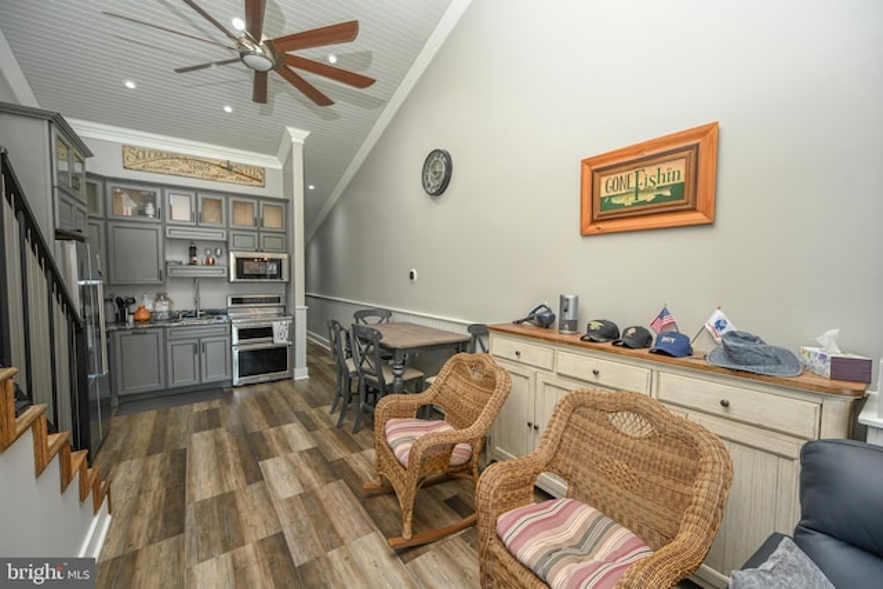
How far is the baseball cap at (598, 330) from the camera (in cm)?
208.4
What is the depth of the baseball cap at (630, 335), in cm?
189.4
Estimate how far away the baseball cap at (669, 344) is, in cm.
171.1
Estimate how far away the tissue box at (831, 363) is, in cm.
131.0
